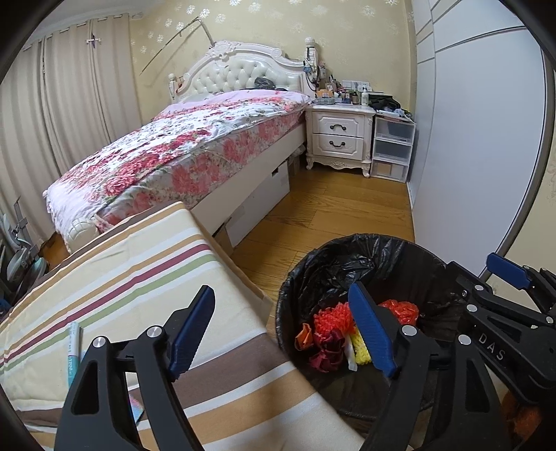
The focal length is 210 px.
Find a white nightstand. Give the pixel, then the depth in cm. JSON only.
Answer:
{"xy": [339, 137], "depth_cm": 147.7}

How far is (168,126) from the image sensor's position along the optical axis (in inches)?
43.71

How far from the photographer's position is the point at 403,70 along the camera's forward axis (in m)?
1.198

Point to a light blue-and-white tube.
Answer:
(73, 346)

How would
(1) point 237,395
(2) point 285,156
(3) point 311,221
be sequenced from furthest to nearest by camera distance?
1. (2) point 285,156
2. (3) point 311,221
3. (1) point 237,395

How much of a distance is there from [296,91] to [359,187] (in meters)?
1.072

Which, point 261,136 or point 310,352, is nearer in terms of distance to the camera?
point 310,352

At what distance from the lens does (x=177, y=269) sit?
0.206 metres

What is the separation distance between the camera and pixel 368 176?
159.0 centimetres

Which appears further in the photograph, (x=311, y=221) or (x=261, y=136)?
(x=311, y=221)

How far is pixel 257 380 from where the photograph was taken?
0.123m

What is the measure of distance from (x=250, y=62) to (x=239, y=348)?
2284 millimetres

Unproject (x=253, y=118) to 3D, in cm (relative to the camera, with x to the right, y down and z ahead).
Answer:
(-13.9, -57.5, 95.0)

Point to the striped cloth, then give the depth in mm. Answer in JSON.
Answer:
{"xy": [139, 277], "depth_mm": 200}

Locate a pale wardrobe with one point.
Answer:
(468, 156)

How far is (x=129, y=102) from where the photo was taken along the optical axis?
1.961m

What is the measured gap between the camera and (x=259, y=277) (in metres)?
0.990

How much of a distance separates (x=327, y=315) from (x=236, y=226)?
88.2cm

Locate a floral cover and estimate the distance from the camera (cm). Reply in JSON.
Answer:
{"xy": [180, 152], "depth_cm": 62.5}

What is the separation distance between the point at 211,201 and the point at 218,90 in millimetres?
1823

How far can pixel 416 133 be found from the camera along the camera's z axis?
50.01 inches

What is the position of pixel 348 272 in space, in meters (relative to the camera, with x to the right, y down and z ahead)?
(0.101, 0.060, 0.306)

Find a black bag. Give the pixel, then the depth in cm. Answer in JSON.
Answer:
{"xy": [347, 244], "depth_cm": 31.8}
